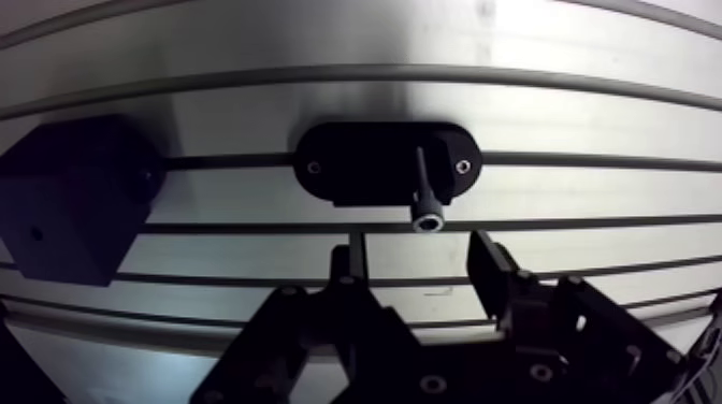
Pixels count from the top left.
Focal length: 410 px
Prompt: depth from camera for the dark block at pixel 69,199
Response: 17 cm.

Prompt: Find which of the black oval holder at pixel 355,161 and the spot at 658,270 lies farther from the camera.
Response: The spot at 658,270.

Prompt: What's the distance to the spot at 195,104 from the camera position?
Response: 21 cm.

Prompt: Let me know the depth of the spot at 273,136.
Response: 22 cm.

